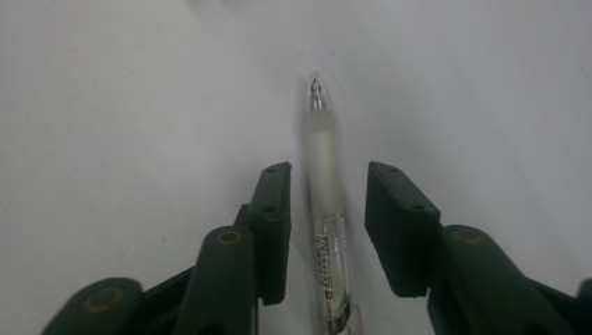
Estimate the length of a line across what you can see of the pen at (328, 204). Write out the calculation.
Real span ≈ 1.2 cm
Edges: (311, 207), (343, 202)
Span in pixels = √((343 - 311)² + (207 - 202)²) = 32 px
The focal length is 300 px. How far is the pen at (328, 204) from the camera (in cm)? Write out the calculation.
Depth = focal length × real span / span in pixels = 300 × 1.2 / 32 = 11.2 cm
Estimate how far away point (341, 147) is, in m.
0.12
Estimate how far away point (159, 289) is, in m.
0.06
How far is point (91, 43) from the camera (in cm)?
11.5
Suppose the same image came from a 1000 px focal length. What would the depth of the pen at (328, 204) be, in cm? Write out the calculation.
Depth = focal length × real span / span in pixels = 1000 × 1.2 / 32 = 37.5 cm
